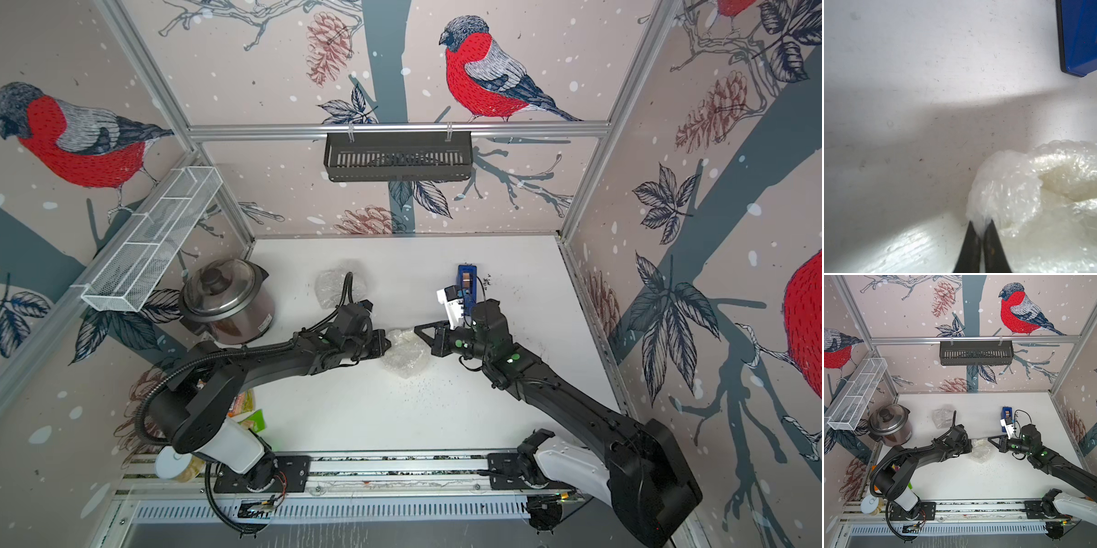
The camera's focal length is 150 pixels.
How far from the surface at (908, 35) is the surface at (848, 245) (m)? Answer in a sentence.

The 3D distance between the surface at (848, 245) and the surface at (908, 35) comes to 0.138 metres.

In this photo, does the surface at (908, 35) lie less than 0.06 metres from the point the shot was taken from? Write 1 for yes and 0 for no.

0

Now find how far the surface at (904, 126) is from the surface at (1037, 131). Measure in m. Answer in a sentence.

The surface at (1037, 131) and the surface at (904, 126) are 0.150 metres apart.

